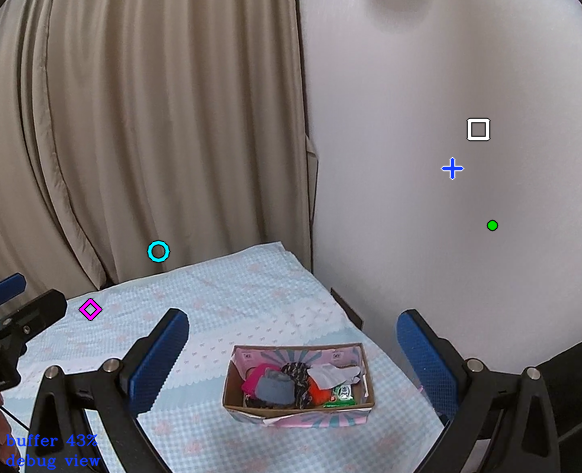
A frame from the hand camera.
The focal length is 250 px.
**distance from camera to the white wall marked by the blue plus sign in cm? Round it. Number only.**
45

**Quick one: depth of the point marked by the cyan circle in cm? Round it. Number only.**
102

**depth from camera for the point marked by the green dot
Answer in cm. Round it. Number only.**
39

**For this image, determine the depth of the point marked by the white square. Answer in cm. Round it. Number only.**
36

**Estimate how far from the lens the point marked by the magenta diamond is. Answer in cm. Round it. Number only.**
69

